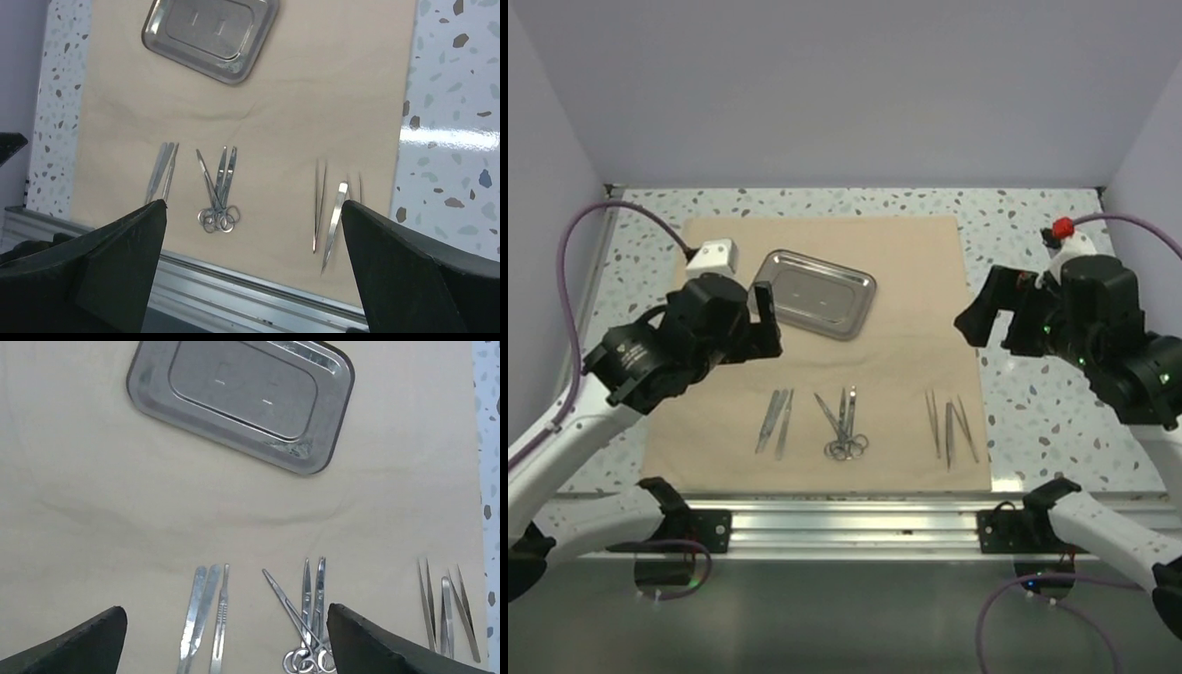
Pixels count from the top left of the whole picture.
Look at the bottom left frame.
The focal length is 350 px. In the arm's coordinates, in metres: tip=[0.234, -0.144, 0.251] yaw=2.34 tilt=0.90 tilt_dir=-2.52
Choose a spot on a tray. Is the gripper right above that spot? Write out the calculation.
Tray: at (241, 395)
Spot straight below the gripper: (194, 585)
Error right in the picture ≈ 0.049 m
Error up in the picture ≈ 0.217 m
Picture right, in the arm's axes = (cos(yaw), sin(yaw)) = (cos(2.34), sin(2.34)) = (-0.696, 0.718)
Picture up, in the arm's axes = (-sin(yaw), cos(yaw)) = (-0.718, -0.696)
Move = error right * picture right + error up * picture up = 0.049 * (-0.696, 0.718) + 0.217 * (-0.718, -0.696) = (-0.190, -0.116) m
Goal = tip + move = (0.234, -0.144) + (-0.190, -0.116) = (0.044, -0.260) m
Distance to move = sqrt((-0.190)^2 + (-0.116)^2) = 0.223 m
Lined up (within 0.02 m)? 0.223 >= 0.02, so no
